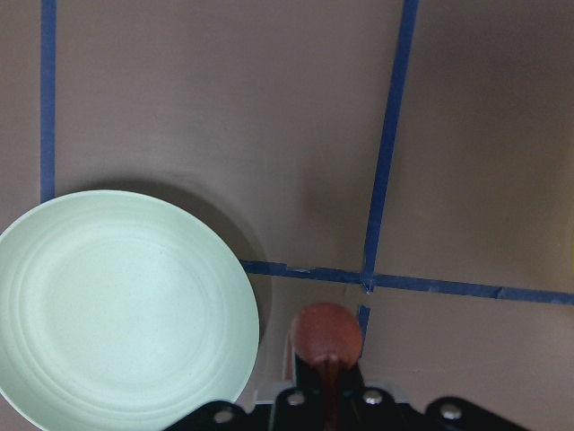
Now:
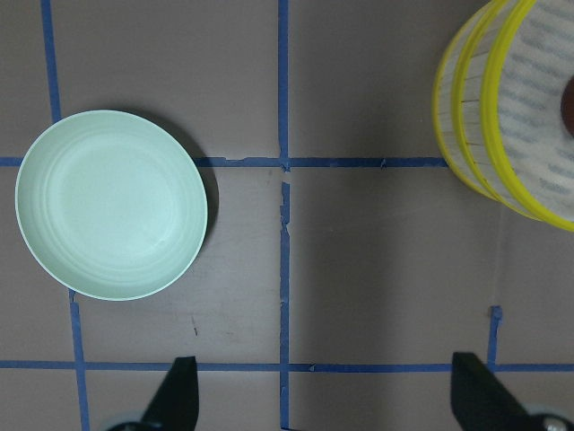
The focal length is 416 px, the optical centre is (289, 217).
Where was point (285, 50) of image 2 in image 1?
[393, 130]
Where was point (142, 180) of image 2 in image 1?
[164, 284]
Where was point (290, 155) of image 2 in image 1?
[376, 271]
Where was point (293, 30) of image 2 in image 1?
[409, 104]
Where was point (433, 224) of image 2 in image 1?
[549, 375]
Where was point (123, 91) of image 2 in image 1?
[152, 157]
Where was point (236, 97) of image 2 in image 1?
[314, 185]
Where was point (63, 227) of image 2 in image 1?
[41, 338]
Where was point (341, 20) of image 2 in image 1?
[477, 98]
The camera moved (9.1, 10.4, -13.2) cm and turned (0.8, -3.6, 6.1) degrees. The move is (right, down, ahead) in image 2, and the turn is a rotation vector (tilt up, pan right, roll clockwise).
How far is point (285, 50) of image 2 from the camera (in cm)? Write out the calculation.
In image 1: (393, 130)
Lens distortion: small
With the camera's turn undone = (393, 130) rotated by (-0.8, 3.6, -6.1) degrees = (411, 122)
Parallax in x = 411 − 285 = 126 px
Pixels from centre = 411 − 289 = 122 px
Depth = (focal length × move right − pixels from centre × move ahead) ÷ parallax = (416 × 9.1 − 122 × (-13.2)) ÷ 126 = (3785.6 − (-1610.4)) ÷ 126 = 5396 ÷ 126 = 42.8 cm
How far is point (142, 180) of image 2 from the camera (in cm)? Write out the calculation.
In image 1: (164, 284)
Lens distortion: small
With the camera's turn undone = (164, 284) rotated by (-0.8, 3.6, -6.1) degrees = (200, 300)
Parallax in y = 300 − 180 = 120 px
Pixels from centre = 300 − 217 = 83 px
Depth = (focal length × move down − pixels from centre × move ahead) ÷ parallax = (416 × 10.4 − 83 × (-13.2)) ÷ 120 = (4326.4 − (-1095.6)) ÷ 120 = 5422 ÷ 120 = 45.2 cm
